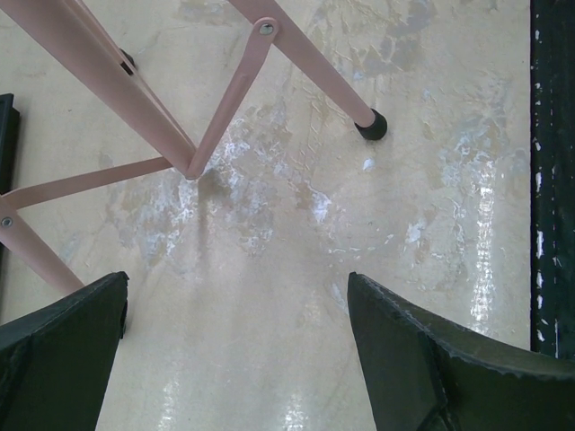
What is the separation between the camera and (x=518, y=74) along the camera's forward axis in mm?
297

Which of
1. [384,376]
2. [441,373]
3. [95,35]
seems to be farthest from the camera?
[95,35]

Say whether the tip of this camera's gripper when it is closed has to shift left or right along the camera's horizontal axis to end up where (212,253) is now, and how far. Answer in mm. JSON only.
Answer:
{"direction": "left", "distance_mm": 38}

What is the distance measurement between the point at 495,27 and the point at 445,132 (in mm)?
96

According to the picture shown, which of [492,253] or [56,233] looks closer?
[492,253]

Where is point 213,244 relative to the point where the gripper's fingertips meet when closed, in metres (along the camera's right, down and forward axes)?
(-0.038, -0.003, 0.148)

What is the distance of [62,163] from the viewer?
335mm

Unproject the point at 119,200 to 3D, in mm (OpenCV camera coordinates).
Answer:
(-143, -13, 317)

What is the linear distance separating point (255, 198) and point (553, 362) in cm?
24.2

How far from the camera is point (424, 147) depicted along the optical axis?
292mm

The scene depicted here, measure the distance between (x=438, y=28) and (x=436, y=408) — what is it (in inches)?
12.38

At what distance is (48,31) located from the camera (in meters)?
0.143

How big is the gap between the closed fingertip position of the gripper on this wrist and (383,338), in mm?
60

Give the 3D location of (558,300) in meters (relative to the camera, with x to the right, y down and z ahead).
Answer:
(0.168, 0.053, 0.251)

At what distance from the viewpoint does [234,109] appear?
208 mm

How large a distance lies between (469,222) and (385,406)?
0.649 feet

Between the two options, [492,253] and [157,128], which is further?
[492,253]

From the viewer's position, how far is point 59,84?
0.359m

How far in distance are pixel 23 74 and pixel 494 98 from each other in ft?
1.410

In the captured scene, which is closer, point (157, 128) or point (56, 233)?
point (157, 128)

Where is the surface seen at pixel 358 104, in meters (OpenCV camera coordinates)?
(0.044, -0.070, 0.248)

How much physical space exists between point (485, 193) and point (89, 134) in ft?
1.079

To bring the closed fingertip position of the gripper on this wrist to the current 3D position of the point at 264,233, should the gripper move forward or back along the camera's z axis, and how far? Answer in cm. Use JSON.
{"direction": "forward", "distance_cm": 14.5}

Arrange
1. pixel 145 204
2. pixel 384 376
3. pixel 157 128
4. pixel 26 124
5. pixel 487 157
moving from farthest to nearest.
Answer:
pixel 26 124 → pixel 145 204 → pixel 487 157 → pixel 157 128 → pixel 384 376

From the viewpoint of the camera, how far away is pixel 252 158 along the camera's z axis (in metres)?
0.309

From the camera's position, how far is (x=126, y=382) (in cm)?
27.6

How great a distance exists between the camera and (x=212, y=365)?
27.1 centimetres
